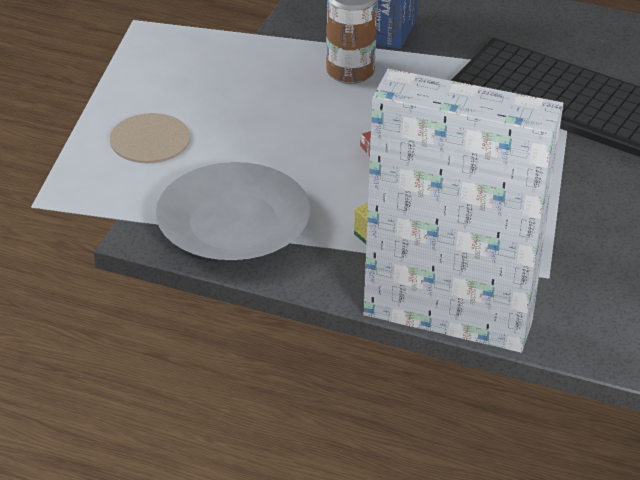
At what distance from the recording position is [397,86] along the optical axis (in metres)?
1.50

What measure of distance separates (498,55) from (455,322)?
0.54 metres

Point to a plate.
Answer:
(233, 211)

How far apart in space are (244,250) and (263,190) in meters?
0.11

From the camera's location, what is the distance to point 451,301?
161.9 cm

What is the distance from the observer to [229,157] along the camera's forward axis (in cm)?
189.2

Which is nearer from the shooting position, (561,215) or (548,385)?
(548,385)

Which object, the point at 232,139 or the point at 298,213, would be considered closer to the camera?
the point at 298,213

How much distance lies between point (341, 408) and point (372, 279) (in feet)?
3.78

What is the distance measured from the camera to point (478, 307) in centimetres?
161.2

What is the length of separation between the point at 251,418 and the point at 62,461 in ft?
1.14

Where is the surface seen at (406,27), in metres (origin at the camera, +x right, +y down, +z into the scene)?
(0.120, -0.296, 2.090)

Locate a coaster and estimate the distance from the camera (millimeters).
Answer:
(149,138), 1914 millimeters

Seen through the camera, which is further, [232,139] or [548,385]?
[232,139]

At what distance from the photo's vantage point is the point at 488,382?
2.81m

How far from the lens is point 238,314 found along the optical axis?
2944 millimetres

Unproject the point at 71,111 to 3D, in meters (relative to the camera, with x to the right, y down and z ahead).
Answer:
(-0.572, -0.296, 3.455)

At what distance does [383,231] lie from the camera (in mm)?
1588

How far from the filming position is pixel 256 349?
2.87 metres
